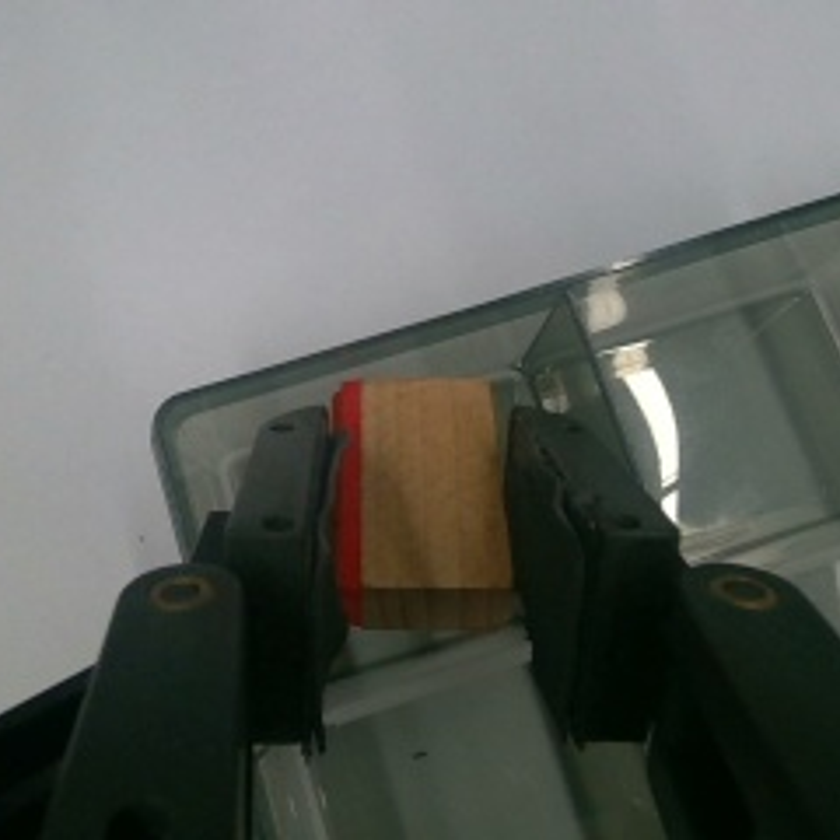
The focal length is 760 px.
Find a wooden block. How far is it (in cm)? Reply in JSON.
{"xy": [421, 516], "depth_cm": 8.8}
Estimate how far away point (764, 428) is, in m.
0.148
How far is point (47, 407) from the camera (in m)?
0.156
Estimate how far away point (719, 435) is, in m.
0.148
